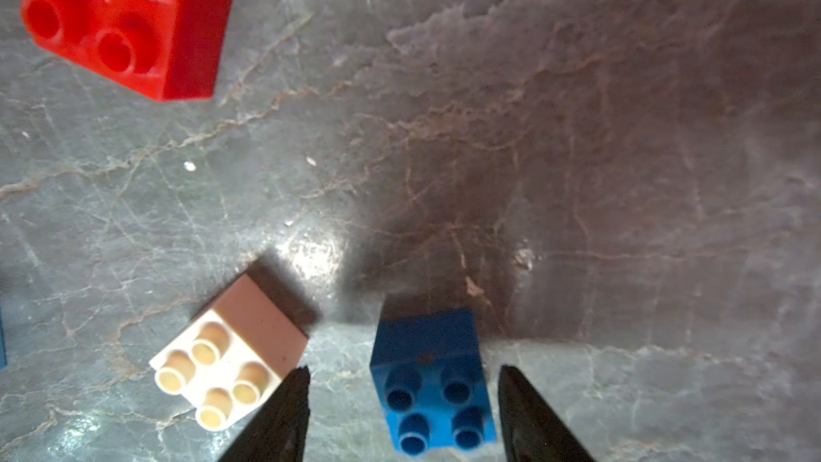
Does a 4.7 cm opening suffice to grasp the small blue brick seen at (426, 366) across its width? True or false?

True

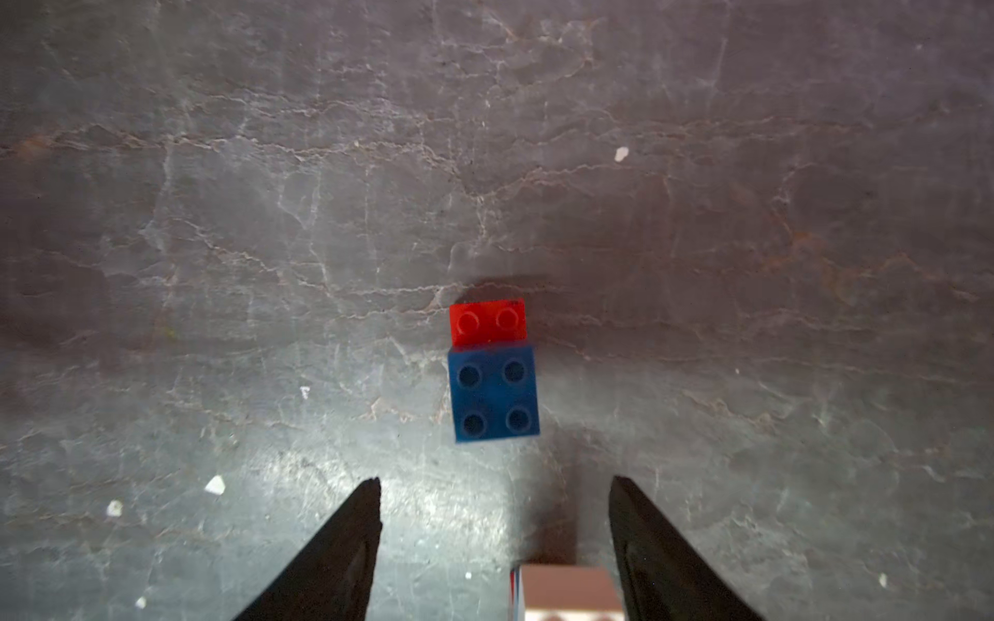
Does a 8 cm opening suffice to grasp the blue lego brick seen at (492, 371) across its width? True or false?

True

